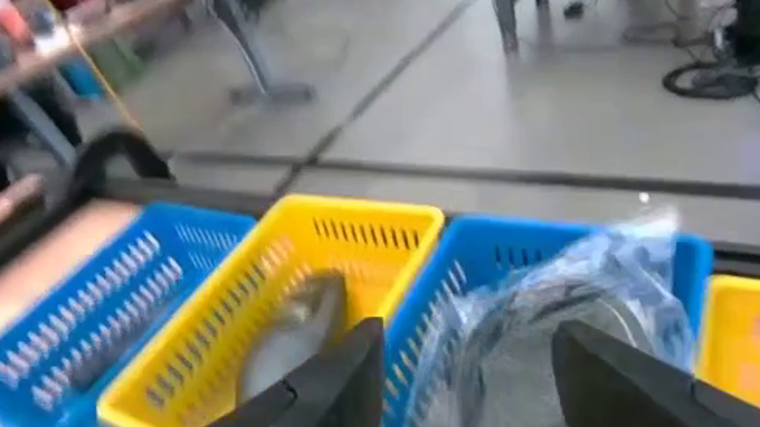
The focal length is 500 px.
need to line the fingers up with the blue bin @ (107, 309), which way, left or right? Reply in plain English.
For alignment with the blue bin @ (107, 309), the direction of travel is left.

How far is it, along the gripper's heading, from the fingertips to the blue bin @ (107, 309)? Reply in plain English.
Depth-wise, along the approach, the blue bin @ (107, 309) lies in front of the fingers by 0.19 meters.

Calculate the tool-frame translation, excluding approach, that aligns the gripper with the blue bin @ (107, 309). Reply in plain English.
The alignment correction needed for the blue bin @ (107, 309) in gripper coordinates is 0.21 meters to the left and 0.09 meters down.

